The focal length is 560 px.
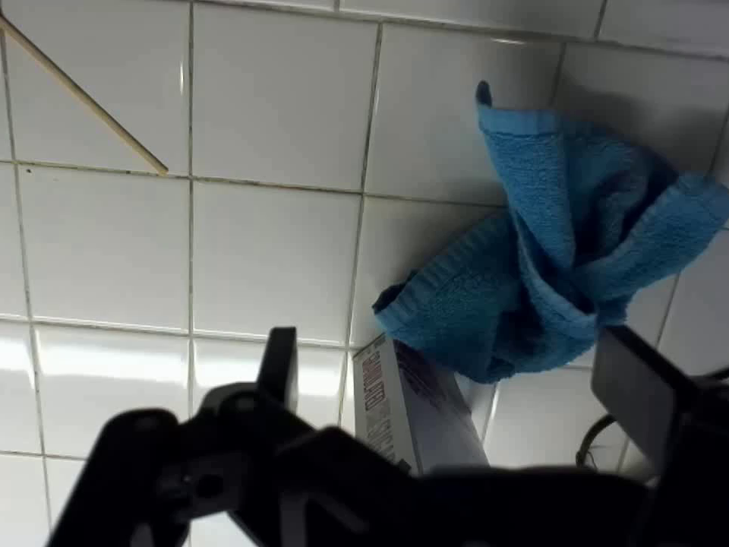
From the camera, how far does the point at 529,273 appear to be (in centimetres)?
31.7

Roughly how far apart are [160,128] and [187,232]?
6.8cm

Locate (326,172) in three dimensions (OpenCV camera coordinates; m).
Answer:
(-0.025, -0.065, 0.358)

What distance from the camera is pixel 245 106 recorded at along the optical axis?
0.34 meters

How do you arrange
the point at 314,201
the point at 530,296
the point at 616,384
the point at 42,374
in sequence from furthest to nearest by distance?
the point at 42,374 → the point at 314,201 → the point at 530,296 → the point at 616,384

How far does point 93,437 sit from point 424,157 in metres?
0.32

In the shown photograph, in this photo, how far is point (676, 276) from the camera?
1.288 ft

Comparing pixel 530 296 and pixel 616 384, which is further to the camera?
pixel 530 296

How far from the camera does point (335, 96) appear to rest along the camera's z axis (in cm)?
34.3

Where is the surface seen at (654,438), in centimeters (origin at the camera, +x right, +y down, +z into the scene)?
(6.8, 3.9, 13.4)

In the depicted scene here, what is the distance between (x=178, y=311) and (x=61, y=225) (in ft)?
0.31

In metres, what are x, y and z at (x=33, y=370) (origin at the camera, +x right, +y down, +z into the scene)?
(-0.241, 0.071, 0.395)

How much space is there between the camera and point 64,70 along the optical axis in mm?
332

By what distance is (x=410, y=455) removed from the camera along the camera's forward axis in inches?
9.67

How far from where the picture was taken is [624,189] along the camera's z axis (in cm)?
33.8

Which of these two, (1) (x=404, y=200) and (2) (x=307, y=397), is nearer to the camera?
(1) (x=404, y=200)

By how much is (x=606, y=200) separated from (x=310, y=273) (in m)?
0.19

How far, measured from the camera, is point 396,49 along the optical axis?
0.34m

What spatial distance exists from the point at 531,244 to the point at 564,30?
13.2 centimetres

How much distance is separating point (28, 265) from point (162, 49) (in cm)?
17.2

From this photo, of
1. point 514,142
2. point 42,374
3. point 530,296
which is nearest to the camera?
point 514,142

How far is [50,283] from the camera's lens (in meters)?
0.38

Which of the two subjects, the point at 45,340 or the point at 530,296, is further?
the point at 45,340
